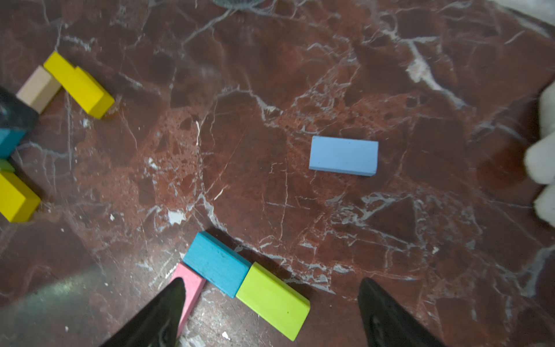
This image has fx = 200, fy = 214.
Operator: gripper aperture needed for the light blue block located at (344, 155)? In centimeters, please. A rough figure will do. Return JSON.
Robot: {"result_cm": 3}
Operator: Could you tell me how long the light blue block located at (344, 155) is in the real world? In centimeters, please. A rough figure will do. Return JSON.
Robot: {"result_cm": 6}
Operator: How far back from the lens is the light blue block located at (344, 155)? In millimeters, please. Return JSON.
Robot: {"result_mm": 184}
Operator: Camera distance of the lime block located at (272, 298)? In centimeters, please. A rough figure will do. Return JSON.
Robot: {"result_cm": 17}
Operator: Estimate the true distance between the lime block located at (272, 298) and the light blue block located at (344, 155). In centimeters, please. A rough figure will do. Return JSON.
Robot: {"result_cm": 14}
